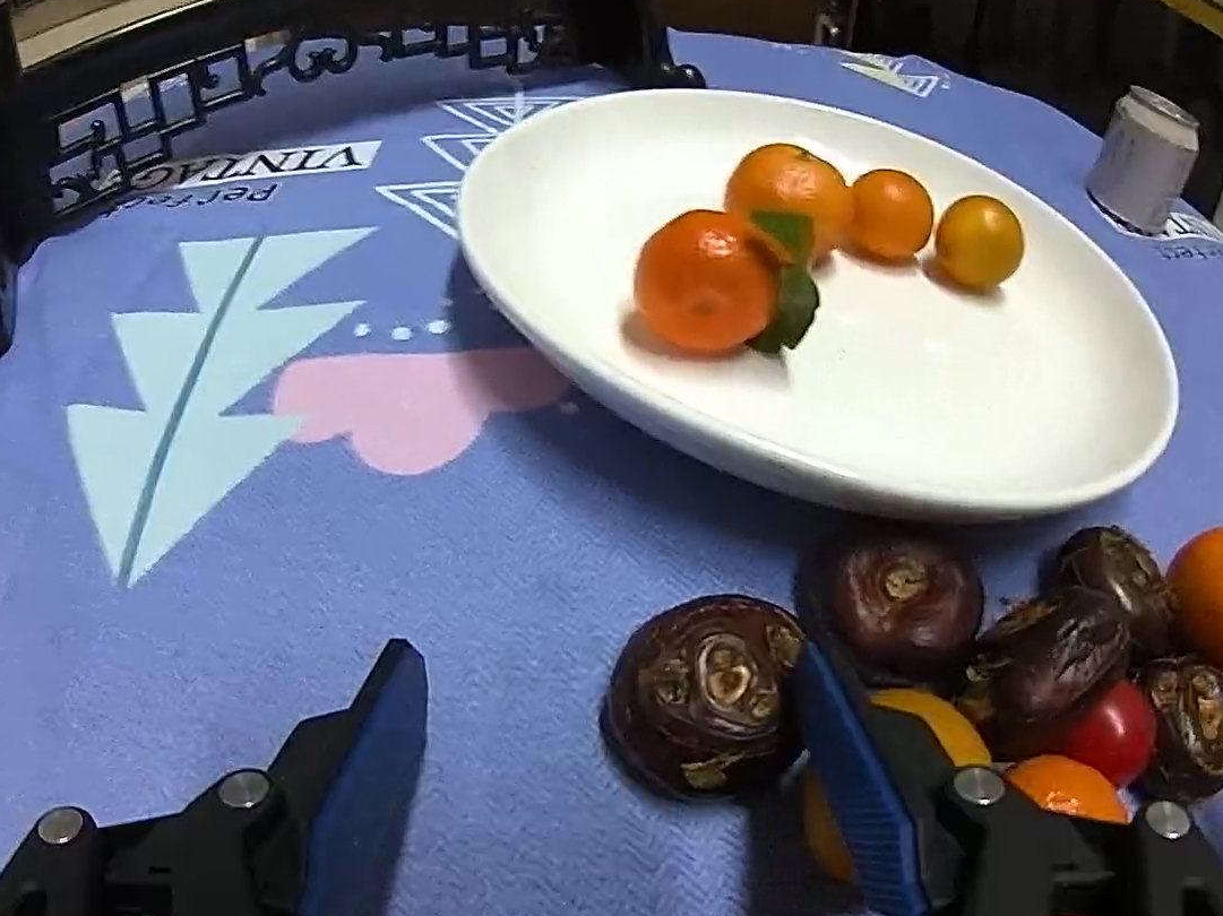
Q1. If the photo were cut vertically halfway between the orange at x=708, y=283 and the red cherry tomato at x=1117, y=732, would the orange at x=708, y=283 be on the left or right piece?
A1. Left

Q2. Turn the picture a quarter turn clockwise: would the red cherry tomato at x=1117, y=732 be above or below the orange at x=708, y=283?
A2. Below

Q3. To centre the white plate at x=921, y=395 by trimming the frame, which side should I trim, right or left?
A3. Left

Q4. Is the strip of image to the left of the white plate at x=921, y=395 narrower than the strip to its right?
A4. No

